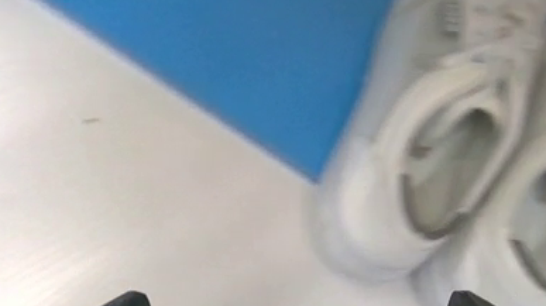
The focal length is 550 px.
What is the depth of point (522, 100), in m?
0.276
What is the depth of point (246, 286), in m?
0.310
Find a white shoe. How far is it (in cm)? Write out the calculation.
Position in the image: (435, 129)
Opposite edges: (368, 76), (520, 138)
Apparent size = √((520 − 368)² + (138 − 76)²) = 164 px
True size ≈ 8.8 cm
Depth = focal length × true size / apparent size = 550 × 8.8 / 164 = 29.5 cm
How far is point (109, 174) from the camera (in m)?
0.298
